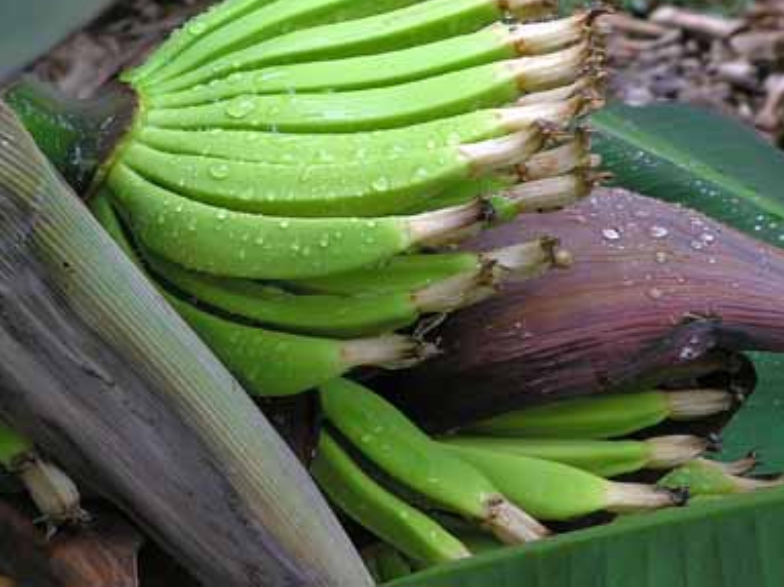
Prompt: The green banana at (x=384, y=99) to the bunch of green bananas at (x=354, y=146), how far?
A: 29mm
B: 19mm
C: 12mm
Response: A

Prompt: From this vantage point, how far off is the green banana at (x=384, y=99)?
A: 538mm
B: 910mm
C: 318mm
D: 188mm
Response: B

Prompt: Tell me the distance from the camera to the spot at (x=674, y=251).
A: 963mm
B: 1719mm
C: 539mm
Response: A

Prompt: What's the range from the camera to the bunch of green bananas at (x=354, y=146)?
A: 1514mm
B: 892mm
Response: B

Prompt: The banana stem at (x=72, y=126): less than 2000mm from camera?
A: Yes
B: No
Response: A

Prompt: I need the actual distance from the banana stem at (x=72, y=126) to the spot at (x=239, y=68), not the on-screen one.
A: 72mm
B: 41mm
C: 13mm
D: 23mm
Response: A

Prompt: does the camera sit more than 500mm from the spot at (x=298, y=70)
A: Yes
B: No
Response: A

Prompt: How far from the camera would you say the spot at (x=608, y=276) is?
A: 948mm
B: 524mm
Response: A

